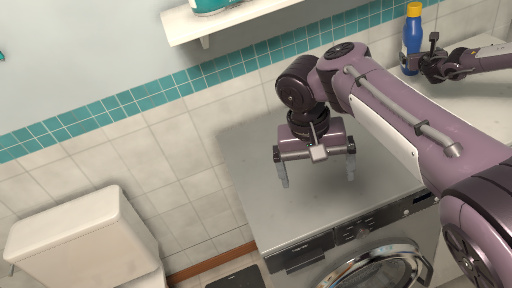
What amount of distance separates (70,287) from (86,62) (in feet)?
2.93

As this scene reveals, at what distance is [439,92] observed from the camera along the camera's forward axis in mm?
1261

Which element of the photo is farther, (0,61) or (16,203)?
(16,203)

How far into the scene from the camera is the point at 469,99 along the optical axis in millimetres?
1200

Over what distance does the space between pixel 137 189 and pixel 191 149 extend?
0.28 meters

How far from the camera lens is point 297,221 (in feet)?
3.25

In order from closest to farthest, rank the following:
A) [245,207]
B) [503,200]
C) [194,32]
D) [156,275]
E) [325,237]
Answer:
[503,200], [194,32], [325,237], [245,207], [156,275]

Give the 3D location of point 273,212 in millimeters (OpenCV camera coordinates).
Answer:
(52, 204, 1031)

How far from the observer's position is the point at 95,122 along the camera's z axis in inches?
47.09

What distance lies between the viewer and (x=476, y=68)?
35.74 inches

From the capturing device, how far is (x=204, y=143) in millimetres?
1393

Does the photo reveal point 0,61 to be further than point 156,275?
No

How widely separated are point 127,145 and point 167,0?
54.6 centimetres

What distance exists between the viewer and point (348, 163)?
0.61m

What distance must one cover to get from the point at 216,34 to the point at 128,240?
0.82 meters

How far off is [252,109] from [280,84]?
2.868 ft

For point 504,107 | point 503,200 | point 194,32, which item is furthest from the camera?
point 504,107

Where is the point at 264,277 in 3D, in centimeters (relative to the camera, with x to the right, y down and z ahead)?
(4.4, 69.1, 179.3)

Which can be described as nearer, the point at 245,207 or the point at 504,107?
the point at 245,207

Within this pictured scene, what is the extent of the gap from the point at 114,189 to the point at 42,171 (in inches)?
9.90

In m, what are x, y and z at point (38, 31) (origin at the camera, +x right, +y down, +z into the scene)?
(-0.617, -0.319, 0.982)

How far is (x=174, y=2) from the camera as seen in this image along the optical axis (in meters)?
1.05

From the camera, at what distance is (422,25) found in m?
1.38
